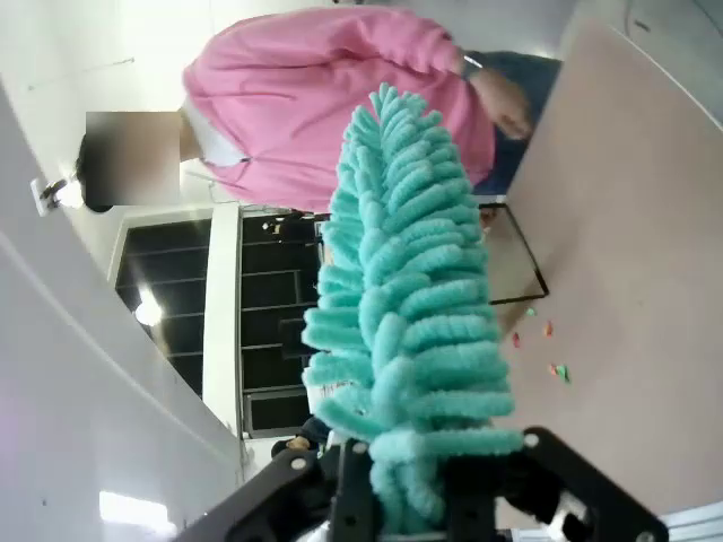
Query: What's the depth of the point at (x=55, y=82) in this frame (metres)?
Result: I'd estimate 2.34 meters.
Query: what depth is the point at (x=236, y=287) at
(in metres)
Result: 4.39 meters, roughly.
Query: What's the distance to the point at (x=134, y=271) from the camera position (metres)?
Result: Looks like 4.43 meters.
Query: Which is closer to the camera if you compare the point at (x=418, y=457) and the point at (x=600, y=237)?
Result: The point at (x=418, y=457) is closer to the camera.
Query: What's the length of the vector from the point at (x=418, y=457) to the point at (x=134, y=271) (metres)?
Result: 5.07 meters or so.
Query: Quick one: depth of the point at (x=246, y=390) (metres)?
Result: Approximately 3.98 meters.
Query: From where this photo was taken, how far away is the point at (x=157, y=41) (metres)?
Result: Its depth is about 2.35 meters.
